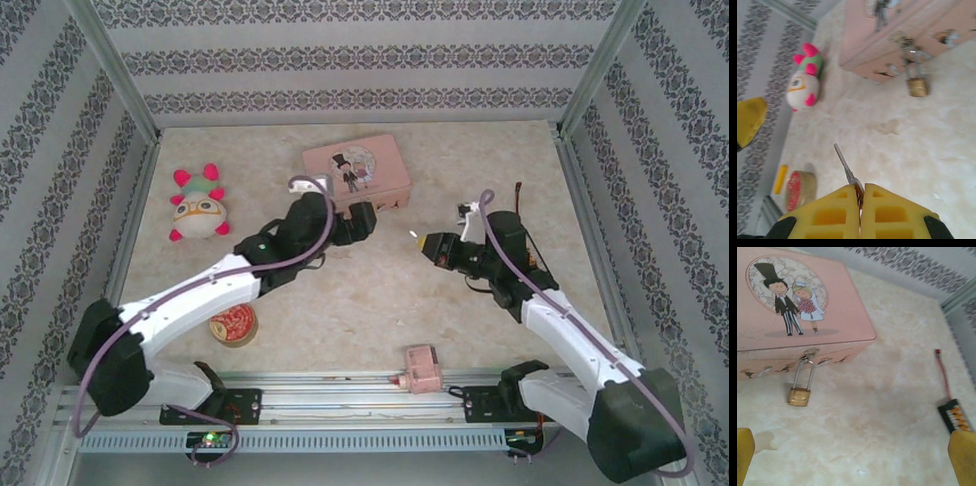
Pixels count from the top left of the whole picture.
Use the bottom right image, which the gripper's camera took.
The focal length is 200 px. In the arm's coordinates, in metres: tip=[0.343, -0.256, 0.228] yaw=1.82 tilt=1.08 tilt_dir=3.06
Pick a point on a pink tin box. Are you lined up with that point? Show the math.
Pink tin box: pixel (783, 306)
Going straight down, the gripper lands at: (765, 465)
Gap right in the picture ≈ -0.033 m (measured parallel to the ground, though from here the point appears right of the landing spot)
Gap up in the picture ≈ 0.185 m
Picture right, in the arm's axes = (cos(yaw), sin(yaw)) = (cos(1.82), sin(1.82)) = (-0.247, 0.969)
Picture up, in the arm's axes = (-sin(yaw), cos(yaw)) = (-0.969, -0.247)
Move = gap right × picture right + gap up × picture up = -0.033 × (-0.247, 0.969) + 0.185 × (-0.969, -0.247) = (-0.171, -0.078) m
Goal = tip + move = (0.343, -0.256) + (-0.171, -0.078) = (0.172, -0.334) m
Length of the move = √((-0.171)² + (-0.078)²) = 0.188 m
Lined up (within 0.02 m)? 0.188 ≥ 0.02, so no
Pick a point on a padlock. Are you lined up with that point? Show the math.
Padlock: pixel (799, 396)
Going straight down, the gripper lands at: (765, 465)
Gap right in the picture ≈ 0.026 m
Gap up in the picture ≈ 0.094 m
Picture right, in the arm's axes = (cos(yaw), sin(yaw)) = (cos(1.82), sin(1.82)) = (-0.247, 0.969)
Picture up, in the arm's axes = (-sin(yaw), cos(yaw)) = (-0.969, -0.247)
Move = gap right × picture right + gap up × picture up = 0.026 × (-0.247, 0.969) + 0.094 × (-0.969, -0.247) = (-0.098, 0.002) m
Goal = tip + move = (0.343, -0.256) + (-0.098, 0.002) = (0.245, -0.254) m
Length of the move = √((-0.098)² + 0.002²) = 0.098 m
Lined up (within 0.02 m)? 0.098 ≥ 0.02, so no
